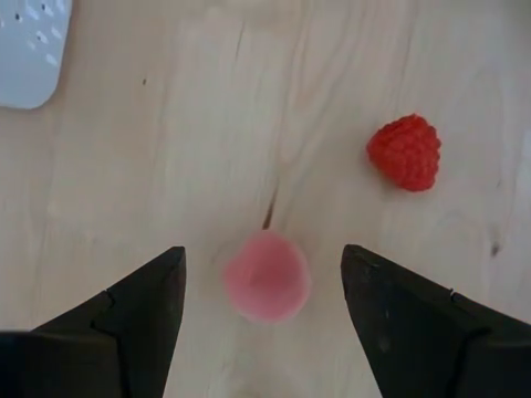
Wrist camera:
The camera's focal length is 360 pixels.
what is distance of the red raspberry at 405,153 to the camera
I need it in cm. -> Around 12.4 centimeters.
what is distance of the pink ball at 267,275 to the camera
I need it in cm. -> Around 12.8 centimeters.
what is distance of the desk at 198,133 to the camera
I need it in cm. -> Around 14.9 centimeters.
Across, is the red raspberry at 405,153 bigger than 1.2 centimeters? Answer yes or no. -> yes
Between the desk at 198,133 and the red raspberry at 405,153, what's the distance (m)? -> Somewhere around 0.079 meters.
